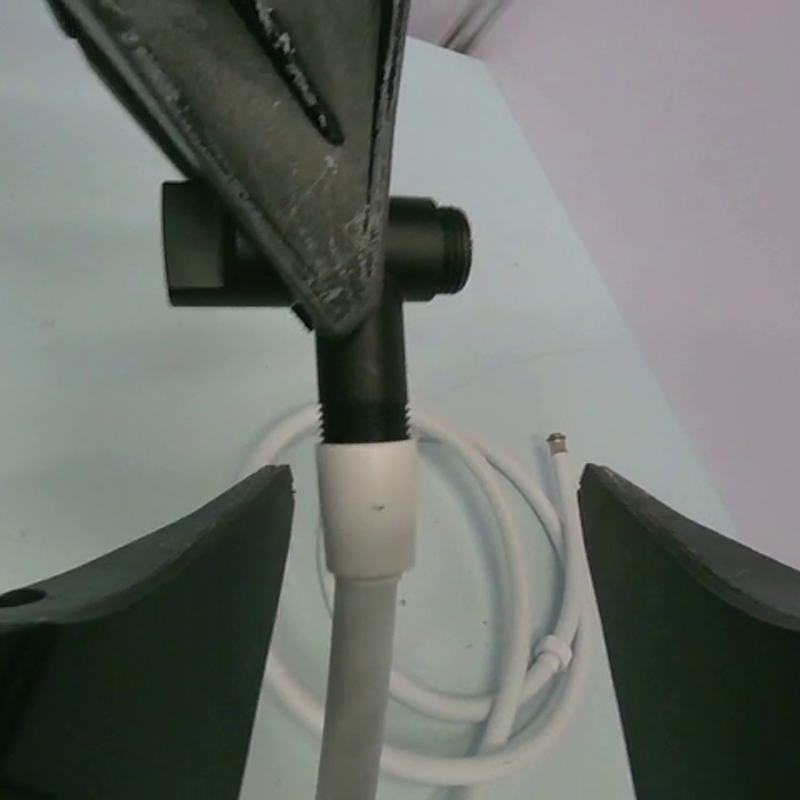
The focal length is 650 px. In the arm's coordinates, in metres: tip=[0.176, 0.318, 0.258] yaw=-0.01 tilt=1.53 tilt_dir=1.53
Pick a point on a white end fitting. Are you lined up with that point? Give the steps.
White end fitting: at (367, 482)
Going straight down, the gripper lands at: (153, 683)
Offset right in the image ≈ -0.019 m (measured parallel to the ground, though from here the point appears right of the landing spot)
Offset up in the image ≈ -0.010 m (measured parallel to the ground, though from here the point appears above the landing spot)
Image right, in the arm's axes = (cos(yaw), sin(yaw)) = (cos(-0.01), sin(-0.01)) = (1.000, -0.010)
Image up, in the arm's axes = (-sin(yaw), cos(yaw)) = (0.010, 1.000)
Move = offset right × image right + offset up × image up = -0.019 × (1.000, -0.010) + (-0.010) × (0.010, 1.000) = (-0.019, -0.010) m
Target = tip + move = (0.176, 0.318) + (-0.019, -0.010) = (0.157, 0.308) m
Distance to move = √((-0.019)² + (-0.010)²) = 0.021 m
Lined up (within 0.02 m)? 0.021 ≥ 0.02, so no
